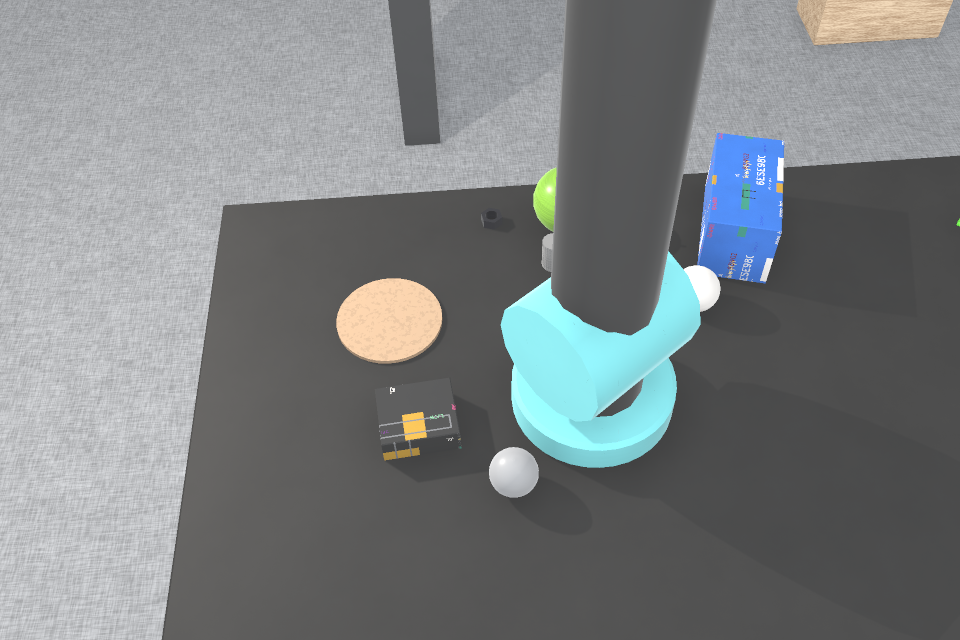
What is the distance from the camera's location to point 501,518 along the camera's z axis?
2.477ft

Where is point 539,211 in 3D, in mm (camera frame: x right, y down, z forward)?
(58, -105, 919)

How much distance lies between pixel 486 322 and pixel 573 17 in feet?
1.342

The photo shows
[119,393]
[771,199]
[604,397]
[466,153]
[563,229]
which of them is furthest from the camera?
[466,153]

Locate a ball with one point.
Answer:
[513, 472]

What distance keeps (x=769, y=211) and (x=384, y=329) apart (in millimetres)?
366

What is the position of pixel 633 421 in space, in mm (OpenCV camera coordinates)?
(124, 82, 767)

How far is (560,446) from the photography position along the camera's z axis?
765 millimetres

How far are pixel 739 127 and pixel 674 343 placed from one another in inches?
67.08

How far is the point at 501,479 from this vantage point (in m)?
0.741

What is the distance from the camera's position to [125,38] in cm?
258.3

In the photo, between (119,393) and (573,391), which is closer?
(573,391)

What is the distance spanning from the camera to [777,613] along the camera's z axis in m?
0.701

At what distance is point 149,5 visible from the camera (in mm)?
2679

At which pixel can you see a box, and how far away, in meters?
[742,207], 0.863 meters

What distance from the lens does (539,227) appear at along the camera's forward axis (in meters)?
0.954

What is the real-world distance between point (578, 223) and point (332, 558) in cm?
33.1

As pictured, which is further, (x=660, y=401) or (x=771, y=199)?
(x=771, y=199)

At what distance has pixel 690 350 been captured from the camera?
85.3 cm
